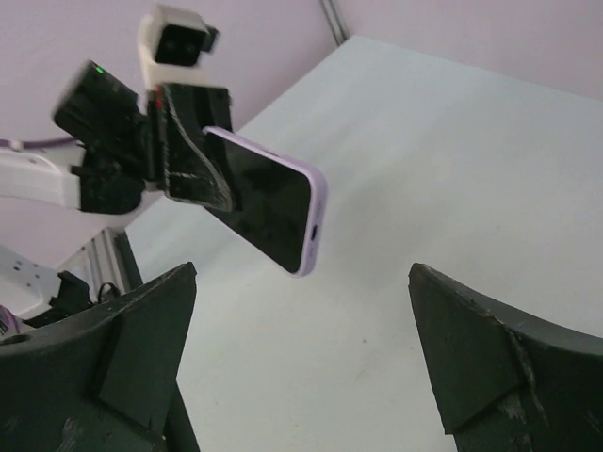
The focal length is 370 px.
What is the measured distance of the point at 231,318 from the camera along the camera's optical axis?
1.844ft

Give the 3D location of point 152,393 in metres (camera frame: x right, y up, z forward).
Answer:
(-0.045, -0.048, 0.106)

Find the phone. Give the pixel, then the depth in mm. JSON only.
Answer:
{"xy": [268, 207], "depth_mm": 253}

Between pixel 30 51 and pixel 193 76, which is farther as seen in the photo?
pixel 30 51

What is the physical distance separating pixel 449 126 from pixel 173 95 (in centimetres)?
44.6

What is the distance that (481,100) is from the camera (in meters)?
0.588

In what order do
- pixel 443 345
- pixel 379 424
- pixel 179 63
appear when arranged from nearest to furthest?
pixel 443 345
pixel 179 63
pixel 379 424

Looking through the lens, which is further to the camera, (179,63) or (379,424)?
(379,424)

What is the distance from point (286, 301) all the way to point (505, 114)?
431 mm

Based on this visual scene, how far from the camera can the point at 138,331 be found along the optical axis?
9.7cm

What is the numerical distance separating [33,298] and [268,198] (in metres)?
0.439

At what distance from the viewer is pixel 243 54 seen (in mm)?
814

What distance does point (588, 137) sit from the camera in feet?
1.547

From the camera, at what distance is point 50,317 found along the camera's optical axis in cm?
52.5

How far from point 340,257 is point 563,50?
39.8cm

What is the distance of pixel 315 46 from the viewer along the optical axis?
89.3 centimetres

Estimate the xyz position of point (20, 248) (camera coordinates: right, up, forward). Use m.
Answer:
(-0.619, -0.042, 0.790)

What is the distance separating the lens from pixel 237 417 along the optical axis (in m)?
0.467
